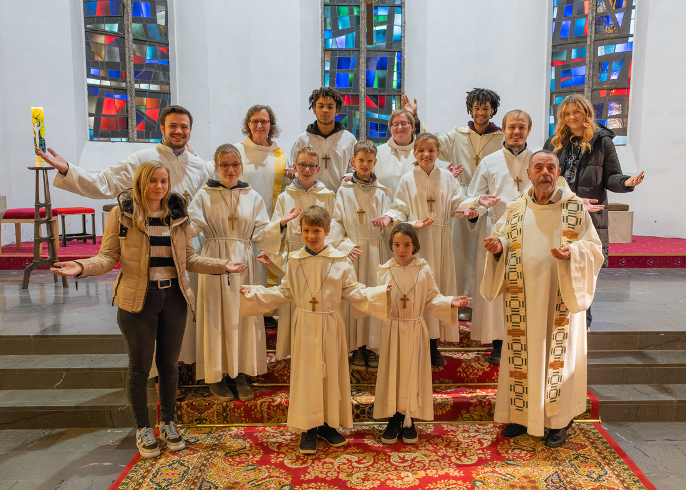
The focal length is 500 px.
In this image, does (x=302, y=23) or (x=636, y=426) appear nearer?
(x=636, y=426)

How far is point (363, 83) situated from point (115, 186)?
24.5 feet

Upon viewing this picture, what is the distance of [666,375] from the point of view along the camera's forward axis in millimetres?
4328

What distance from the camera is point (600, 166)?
4.05 metres

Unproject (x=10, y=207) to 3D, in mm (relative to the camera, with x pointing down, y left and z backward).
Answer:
(-701, 6171, -9359)

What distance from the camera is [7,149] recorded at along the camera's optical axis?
9242 mm

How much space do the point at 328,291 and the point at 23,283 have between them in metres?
5.19

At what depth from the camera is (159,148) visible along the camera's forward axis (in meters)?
3.93

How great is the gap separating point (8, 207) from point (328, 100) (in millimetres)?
7872

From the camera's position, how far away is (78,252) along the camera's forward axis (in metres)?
8.14

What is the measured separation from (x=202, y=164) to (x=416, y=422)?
2.66 m

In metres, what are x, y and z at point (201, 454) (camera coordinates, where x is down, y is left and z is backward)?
(1.41, 0.95, -3.39)

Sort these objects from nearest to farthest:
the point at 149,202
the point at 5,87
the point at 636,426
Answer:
the point at 149,202 → the point at 636,426 → the point at 5,87

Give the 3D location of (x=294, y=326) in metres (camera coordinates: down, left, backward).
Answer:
(0.56, 0.33, -3.43)

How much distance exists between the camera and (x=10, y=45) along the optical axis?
898 centimetres

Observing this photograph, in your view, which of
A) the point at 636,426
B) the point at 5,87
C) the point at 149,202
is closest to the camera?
the point at 149,202

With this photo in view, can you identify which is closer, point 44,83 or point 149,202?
point 149,202

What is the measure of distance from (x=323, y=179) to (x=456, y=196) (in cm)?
123

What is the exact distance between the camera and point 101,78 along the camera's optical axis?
1000cm

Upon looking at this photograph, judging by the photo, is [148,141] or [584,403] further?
[148,141]

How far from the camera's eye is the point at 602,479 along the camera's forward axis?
122 inches

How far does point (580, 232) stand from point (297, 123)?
7.07 m

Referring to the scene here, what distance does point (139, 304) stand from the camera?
3078mm
